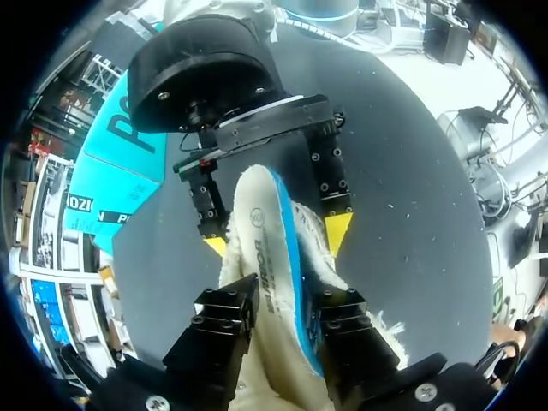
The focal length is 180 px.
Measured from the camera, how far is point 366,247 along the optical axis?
139mm

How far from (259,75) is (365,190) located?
4.99 inches

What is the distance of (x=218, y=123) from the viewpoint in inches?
3.96

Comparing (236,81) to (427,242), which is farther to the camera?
(427,242)

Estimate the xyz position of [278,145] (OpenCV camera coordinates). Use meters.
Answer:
(-0.001, -0.071, 0.185)

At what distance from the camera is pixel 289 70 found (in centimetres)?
20.7

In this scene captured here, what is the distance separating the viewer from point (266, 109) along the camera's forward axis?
0.318 ft

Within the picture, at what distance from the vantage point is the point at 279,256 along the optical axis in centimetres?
10.2

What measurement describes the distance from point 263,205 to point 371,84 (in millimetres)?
204

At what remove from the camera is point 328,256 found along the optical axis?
0.12 m

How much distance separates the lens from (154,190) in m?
0.25

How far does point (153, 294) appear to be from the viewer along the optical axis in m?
0.22

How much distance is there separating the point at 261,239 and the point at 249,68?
0.09 meters

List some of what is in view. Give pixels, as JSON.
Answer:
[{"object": "fleecy shoe", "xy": [330, 266]}]

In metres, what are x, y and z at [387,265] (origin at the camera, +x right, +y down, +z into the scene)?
(0.091, 0.046, 0.129)

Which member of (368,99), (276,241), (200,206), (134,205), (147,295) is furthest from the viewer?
(134,205)

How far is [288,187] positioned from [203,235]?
90 millimetres

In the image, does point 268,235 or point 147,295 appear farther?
point 147,295
